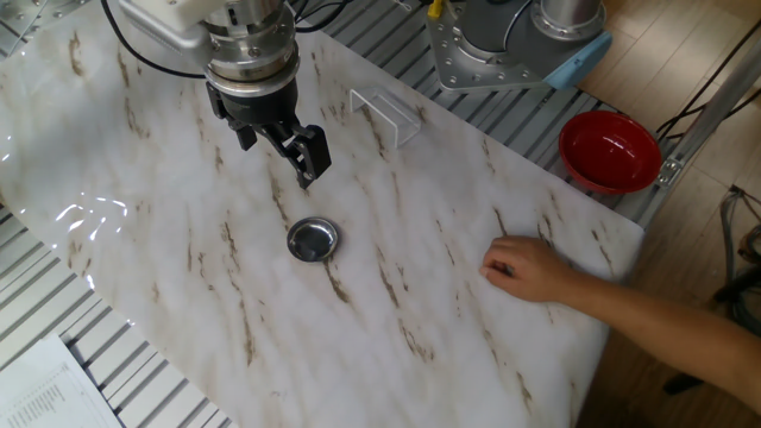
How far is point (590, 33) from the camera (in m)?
0.825
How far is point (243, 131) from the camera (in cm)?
63.4
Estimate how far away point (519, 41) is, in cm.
90.4
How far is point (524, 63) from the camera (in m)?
0.927
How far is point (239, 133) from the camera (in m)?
0.631
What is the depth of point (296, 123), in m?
0.553
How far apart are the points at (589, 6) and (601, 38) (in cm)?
8.1
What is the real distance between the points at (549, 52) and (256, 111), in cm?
53.9
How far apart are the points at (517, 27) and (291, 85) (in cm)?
51.7
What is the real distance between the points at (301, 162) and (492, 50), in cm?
54.9
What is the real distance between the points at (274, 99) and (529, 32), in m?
0.531
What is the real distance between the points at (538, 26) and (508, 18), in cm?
7.6
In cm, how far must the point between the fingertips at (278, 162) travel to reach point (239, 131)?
5.7
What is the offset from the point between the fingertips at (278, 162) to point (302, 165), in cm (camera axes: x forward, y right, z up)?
-6.2, 3.7, -1.0
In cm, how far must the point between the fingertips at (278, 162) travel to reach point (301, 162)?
7.3
